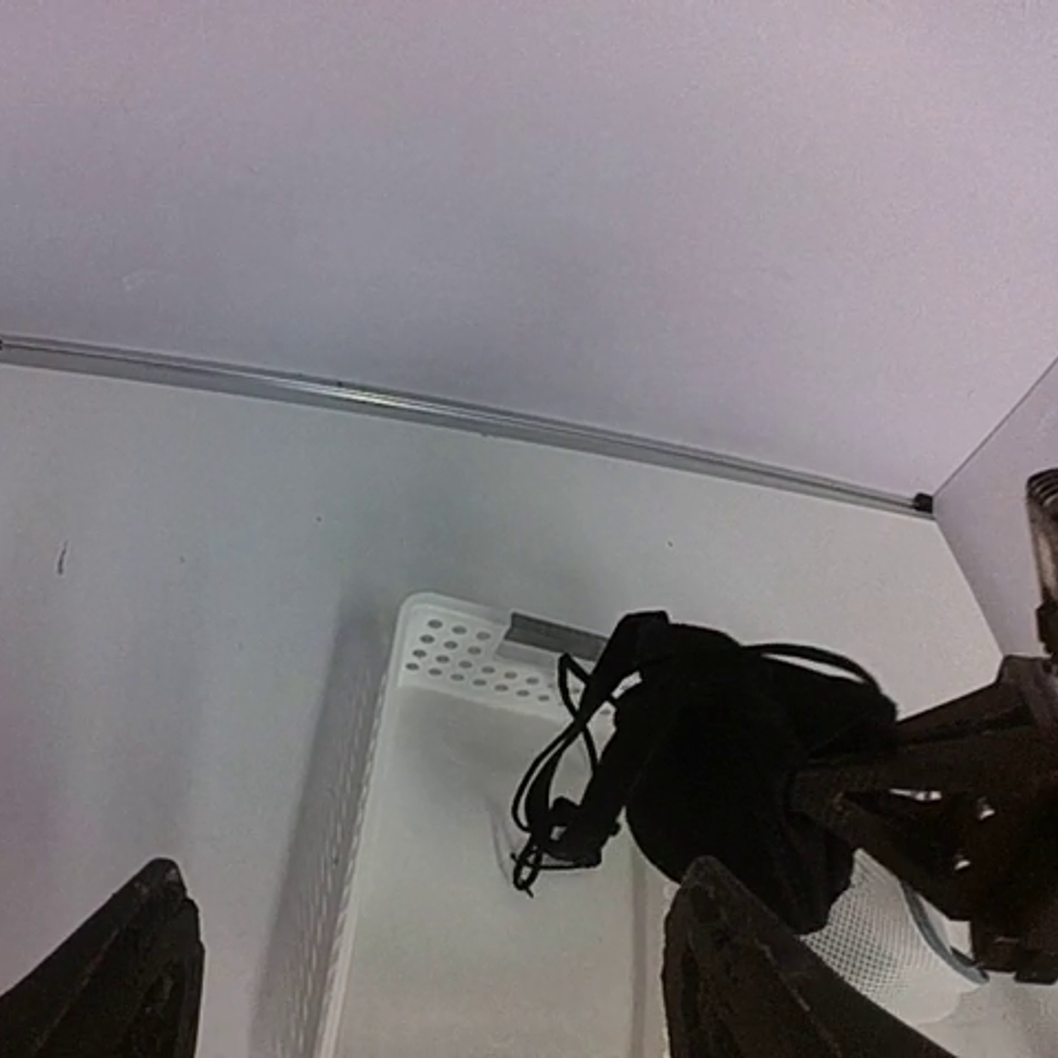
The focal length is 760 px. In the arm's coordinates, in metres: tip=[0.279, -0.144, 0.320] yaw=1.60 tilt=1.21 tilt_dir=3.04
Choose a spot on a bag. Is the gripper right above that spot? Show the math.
Bag: at (721, 717)
Going straight down, the gripper lands at: (243, 1021)
Gap right in the picture ≈ 0.122 m
Gap up in the picture ≈ 0.082 m
Picture right, in the arm's axes = (cos(yaw), sin(yaw)) = (cos(1.60), sin(1.60)) = (-0.029, 1.000)
Picture up, in the arm's axes = (-sin(yaw), cos(yaw)) = (-1.000, -0.029)
Move = gap right · picture right + gap up · picture up = 0.122 · (-0.029, 1.000) + 0.082 · (-1.000, -0.029) = (-0.086, 0.120) m
Target = tip + move = (0.279, -0.144) + (-0.086, 0.120) = (0.193, -0.024) m
Distance to move = √((-0.086)² + 0.120²) = 0.148 m
Lined up (within 0.02 m)? 0.148 ≥ 0.02, so no
